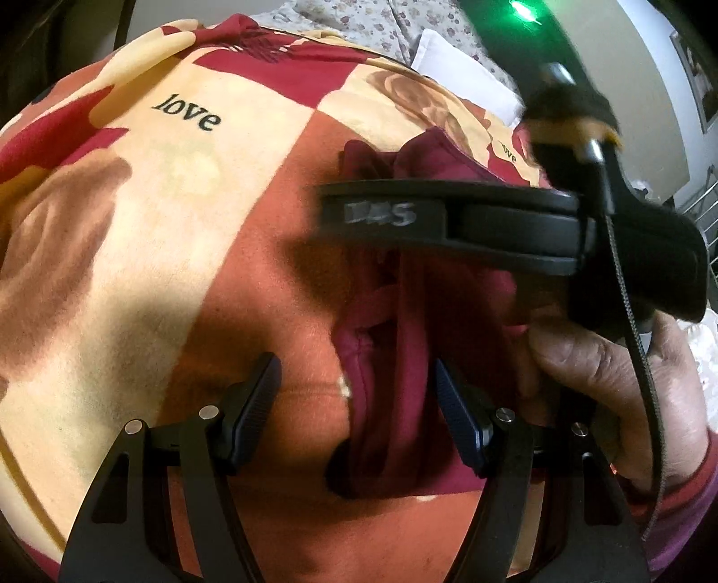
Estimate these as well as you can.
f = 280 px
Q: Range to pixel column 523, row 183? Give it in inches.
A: 17 inches
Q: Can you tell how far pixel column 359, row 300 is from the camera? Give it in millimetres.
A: 137 millimetres
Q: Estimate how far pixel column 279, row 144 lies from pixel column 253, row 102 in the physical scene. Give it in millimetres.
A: 45 millimetres
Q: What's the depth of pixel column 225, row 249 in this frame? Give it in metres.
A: 0.12 metres
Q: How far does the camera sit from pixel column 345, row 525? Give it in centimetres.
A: 10 centimetres
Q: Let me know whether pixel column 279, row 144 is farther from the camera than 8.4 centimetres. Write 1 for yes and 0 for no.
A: 1
